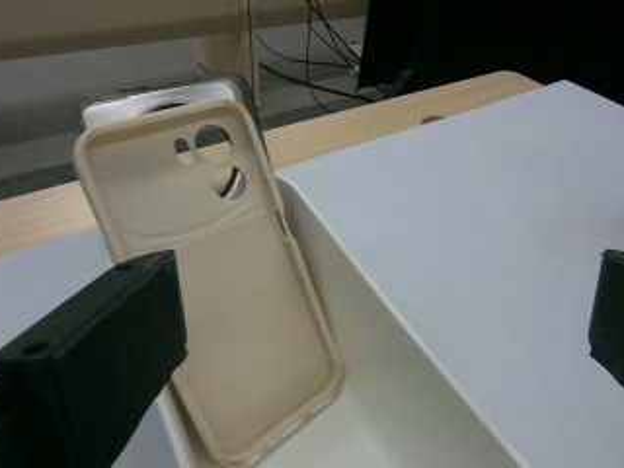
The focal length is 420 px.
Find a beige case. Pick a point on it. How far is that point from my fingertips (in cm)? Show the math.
Where the fingertips would meet: pixel (388, 261), depth: about 11.4 cm
Beige case: pixel (182, 192), depth: about 20.0 cm
Forward = object depth - fingertip depth = 20.0 - 11.4 = 8.6 cm
Right of the fingertips: about -9.0 cm
Down from the fingertips: about -2.7 cm
Distance = sqrt(forward^2 + right^2 + down^2) = sqrt(8.6^2 + (-9.0)^2 + (-2.7)^2) = 12.7 cm
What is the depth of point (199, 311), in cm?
20.5
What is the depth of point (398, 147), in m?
0.452
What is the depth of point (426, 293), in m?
0.310
